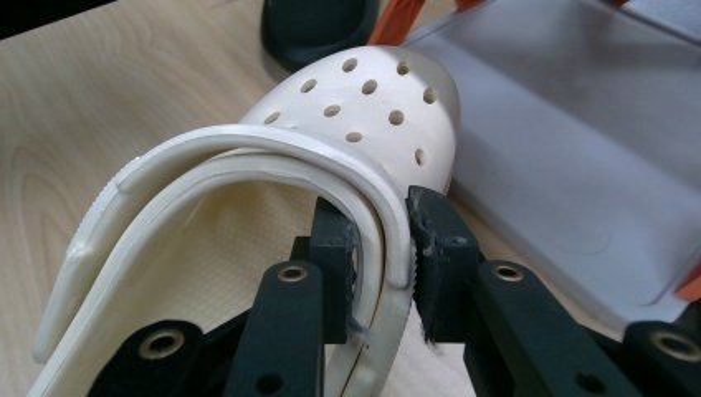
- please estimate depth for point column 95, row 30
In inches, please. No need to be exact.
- 13 in
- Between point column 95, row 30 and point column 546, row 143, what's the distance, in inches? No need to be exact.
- 15 in
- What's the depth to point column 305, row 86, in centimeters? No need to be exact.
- 16 cm
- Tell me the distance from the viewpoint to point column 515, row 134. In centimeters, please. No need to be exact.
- 23 cm
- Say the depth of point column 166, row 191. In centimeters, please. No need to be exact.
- 9 cm
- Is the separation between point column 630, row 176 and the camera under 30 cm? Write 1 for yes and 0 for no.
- 1
